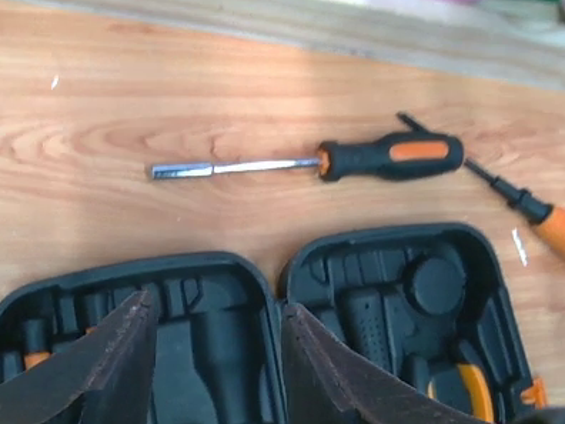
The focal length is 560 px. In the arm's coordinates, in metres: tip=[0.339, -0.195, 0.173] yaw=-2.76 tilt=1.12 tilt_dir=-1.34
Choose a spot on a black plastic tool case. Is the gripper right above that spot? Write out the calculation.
Black plastic tool case: at (405, 294)
Spot straight below the gripper: (133, 338)
Error right in the picture ≈ 0.161 m
Error up in the picture ≈ 0.030 m
Picture right, in the arm's axes = (cos(yaw), sin(yaw)) = (cos(-2.76), sin(-2.76)) = (-0.928, -0.372)
Picture up, in the arm's axes = (-sin(yaw), cos(yaw)) = (0.372, -0.928)
Move = error right · picture right + error up · picture up = 0.161 · (-0.928, -0.372) + 0.030 · (0.372, -0.928) = (-0.138, -0.088) m
Goal = tip + move = (0.339, -0.195) + (-0.138, -0.088) = (0.201, -0.283) m
Length of the move = √((-0.138)² + (-0.088)²) = 0.164 m
Lined up (within 0.02 m)? 0.164 ≥ 0.02, so no
